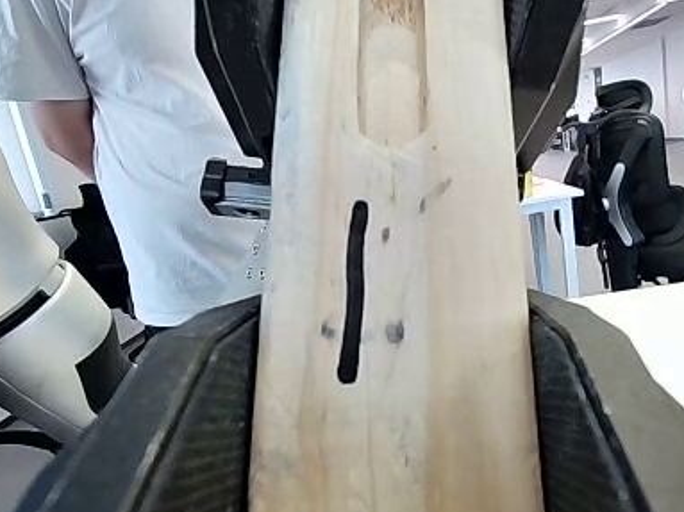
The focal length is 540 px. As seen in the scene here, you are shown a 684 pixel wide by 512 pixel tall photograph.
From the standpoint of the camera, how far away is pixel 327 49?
9.3 centimetres

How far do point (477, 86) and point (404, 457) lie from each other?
2.26 inches

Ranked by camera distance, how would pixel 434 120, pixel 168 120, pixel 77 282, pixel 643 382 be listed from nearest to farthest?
pixel 643 382
pixel 434 120
pixel 77 282
pixel 168 120

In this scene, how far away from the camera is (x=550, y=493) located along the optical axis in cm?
6.9

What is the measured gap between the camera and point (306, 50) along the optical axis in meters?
0.10

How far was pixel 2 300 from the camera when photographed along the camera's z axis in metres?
0.27

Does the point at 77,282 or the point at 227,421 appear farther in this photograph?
the point at 77,282

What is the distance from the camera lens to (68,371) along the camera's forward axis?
29.3 centimetres

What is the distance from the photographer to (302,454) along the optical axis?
0.07 metres

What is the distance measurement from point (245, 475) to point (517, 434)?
1.44 inches

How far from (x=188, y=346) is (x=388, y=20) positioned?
0.06 meters

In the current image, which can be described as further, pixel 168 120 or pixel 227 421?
pixel 168 120

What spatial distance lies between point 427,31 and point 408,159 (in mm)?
24

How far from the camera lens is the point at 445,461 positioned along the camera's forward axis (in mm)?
70

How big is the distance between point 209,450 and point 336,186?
4.1 centimetres

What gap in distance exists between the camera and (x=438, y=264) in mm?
76

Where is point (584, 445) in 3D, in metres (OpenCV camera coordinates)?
(0.027, 0.021, 0.058)

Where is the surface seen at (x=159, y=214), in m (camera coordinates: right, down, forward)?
(-0.275, -0.062, 0.847)

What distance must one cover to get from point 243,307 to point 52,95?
2.876 ft

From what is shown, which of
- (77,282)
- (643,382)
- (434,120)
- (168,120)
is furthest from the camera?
(168,120)

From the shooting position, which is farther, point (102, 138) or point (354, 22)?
point (102, 138)

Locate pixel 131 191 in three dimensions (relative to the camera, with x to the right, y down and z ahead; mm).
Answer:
(-316, -96, 848)

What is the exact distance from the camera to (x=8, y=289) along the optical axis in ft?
0.90
